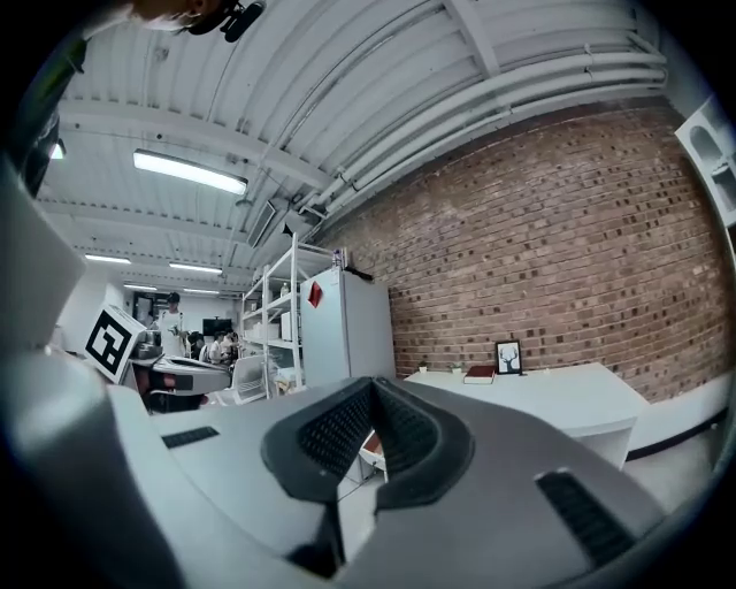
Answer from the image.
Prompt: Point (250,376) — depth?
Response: ~152.6 cm

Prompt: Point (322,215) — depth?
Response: ~200.0 cm

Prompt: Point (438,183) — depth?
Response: ~127.4 cm

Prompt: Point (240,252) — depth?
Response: ~329.1 cm

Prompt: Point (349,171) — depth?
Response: ~139.8 cm

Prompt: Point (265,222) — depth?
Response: ~208.9 cm

